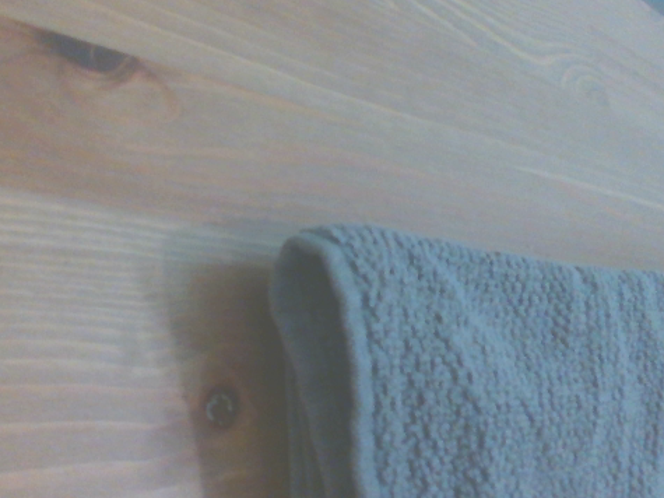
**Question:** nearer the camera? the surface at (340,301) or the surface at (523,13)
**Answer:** surface at (340,301)

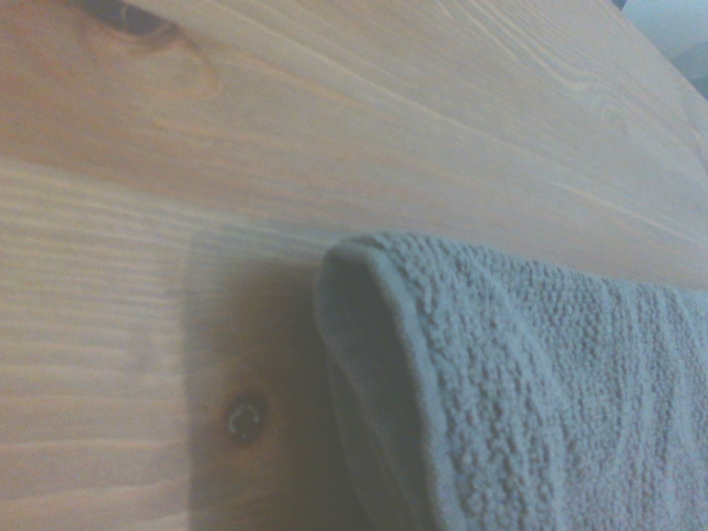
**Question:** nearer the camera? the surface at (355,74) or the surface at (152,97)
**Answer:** surface at (152,97)

